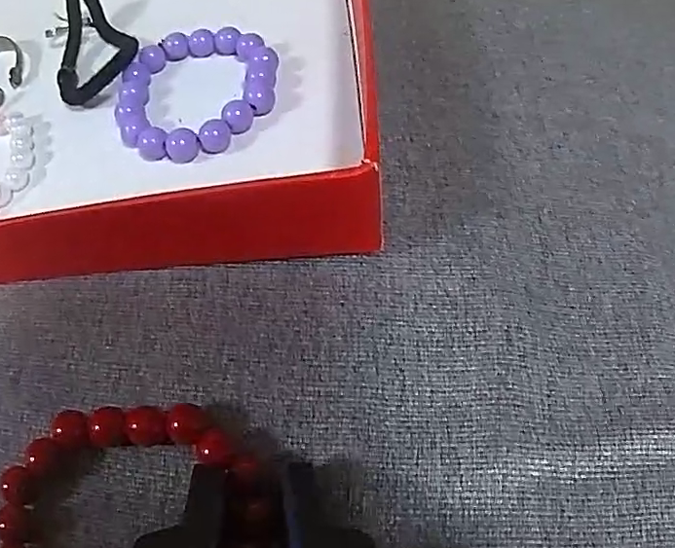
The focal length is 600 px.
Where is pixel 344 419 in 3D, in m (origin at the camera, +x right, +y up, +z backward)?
(0.002, -0.032, -0.130)

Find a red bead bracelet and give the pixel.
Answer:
(61, 495)

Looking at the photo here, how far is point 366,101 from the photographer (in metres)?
0.138

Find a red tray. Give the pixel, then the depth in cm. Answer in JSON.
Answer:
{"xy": [139, 253], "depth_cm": 14.7}

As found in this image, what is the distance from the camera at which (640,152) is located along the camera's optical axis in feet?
0.589

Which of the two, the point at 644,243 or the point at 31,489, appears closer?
the point at 31,489

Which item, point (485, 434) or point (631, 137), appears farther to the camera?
point (631, 137)

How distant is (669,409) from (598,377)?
0.021 meters

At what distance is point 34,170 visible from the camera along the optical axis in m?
0.175

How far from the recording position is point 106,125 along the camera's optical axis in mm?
182

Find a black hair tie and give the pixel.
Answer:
(91, 50)

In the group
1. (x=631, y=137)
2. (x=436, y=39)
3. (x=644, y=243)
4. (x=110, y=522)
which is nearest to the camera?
(x=110, y=522)

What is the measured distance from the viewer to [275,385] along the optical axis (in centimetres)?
13.5

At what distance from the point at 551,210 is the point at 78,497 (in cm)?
14.5

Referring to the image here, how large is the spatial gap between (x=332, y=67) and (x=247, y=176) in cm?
5.2

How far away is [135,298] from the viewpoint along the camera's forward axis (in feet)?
0.491

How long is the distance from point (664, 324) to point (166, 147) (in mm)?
146

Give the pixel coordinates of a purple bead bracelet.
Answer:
[198,92]

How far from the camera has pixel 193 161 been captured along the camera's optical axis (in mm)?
168

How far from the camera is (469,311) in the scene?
14.4 cm

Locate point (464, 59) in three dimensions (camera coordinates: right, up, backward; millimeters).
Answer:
(48, 78, -206)
